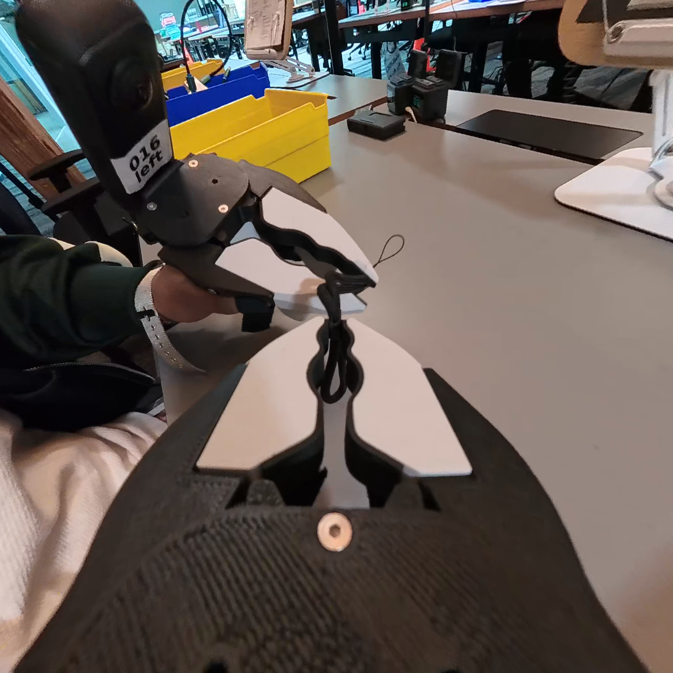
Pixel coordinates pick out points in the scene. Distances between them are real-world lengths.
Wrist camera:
Prompt: Distance between the spot at x=226, y=221 and the spot at x=633, y=291 please
Response: approximately 12.9 inches

Prompt: Work out how far the spot at x=226, y=221 is from the camera's viewpoint.
Response: approximately 6.9 inches

Prompt: From the camera, how far is the spot at x=633, y=291?
Response: approximately 9.5 inches

Prompt: Say the depth of the spot at x=433, y=76.
Response: approximately 22.0 inches

Prompt: Please tell me the depth of the spot at x=38, y=217 as seen from the camera.
Response: approximately 104.5 inches

Prompt: Tell me if the spot at x=104, y=511 is beyond 3.9 inches from the camera. Write 1 for yes and 0 for no.
Response: 1

Prompt: Need to know the nearer one: the spot at x=636, y=352 or the spot at x=364, y=475.
Response: the spot at x=364, y=475

Prompt: How far apart are the spot at x=364, y=475 and the spot at x=636, y=352 in real space, point to point?
Response: approximately 10.0 inches

